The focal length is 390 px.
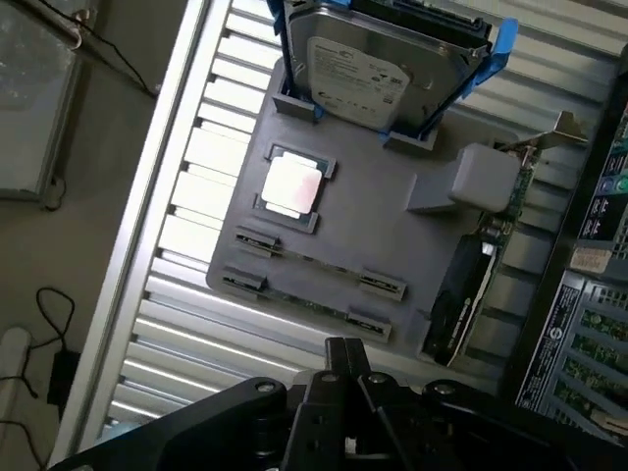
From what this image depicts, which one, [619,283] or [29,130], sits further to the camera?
[29,130]

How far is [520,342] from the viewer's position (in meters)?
0.32

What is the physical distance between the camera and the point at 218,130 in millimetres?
343

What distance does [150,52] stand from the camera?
1.12 metres

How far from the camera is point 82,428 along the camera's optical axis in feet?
1.18

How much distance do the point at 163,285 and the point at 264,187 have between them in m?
0.13

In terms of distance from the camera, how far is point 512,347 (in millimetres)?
336

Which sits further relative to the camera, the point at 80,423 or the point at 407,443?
the point at 80,423

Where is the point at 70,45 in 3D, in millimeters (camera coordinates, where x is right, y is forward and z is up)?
(-319, 502, 256)

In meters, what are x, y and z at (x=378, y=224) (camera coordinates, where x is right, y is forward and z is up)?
(0.055, 0.329, 0.014)

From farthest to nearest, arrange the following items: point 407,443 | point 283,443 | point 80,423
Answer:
point 80,423 → point 283,443 → point 407,443

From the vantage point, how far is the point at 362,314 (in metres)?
0.33

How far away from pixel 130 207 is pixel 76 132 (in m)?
1.03

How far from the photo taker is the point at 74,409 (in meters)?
0.35

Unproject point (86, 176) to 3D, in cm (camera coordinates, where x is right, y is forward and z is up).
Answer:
(-68.7, 116.3, 19.5)

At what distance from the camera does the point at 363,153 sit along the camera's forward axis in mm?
328

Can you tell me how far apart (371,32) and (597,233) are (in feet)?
0.78

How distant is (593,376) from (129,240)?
38.6 cm

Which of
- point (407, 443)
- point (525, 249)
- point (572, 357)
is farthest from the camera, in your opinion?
point (525, 249)

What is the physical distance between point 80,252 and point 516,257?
4.027ft

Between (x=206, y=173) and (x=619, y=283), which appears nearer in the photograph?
(x=619, y=283)

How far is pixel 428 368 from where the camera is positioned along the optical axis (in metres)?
0.34

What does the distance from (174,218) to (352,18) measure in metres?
0.23
